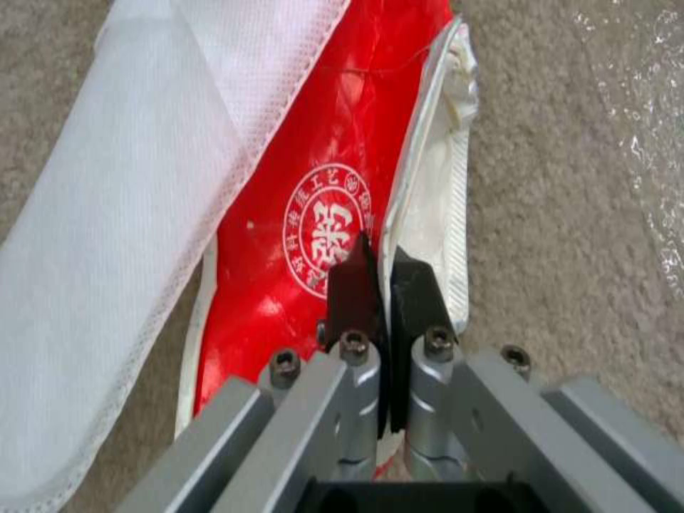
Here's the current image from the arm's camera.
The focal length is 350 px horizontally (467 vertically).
Going straight from the red wrapper at x=320, y=163 to the surface at x=649, y=382 covers 145 millimetres.
The range from the camera to the red wrapper at x=320, y=163 is 142 millimetres.
Relative to the camera, the surface at x=519, y=88 sits at a depth of 149 millimetres.
The image puts the surface at x=598, y=65 at a depth of 149 millimetres.
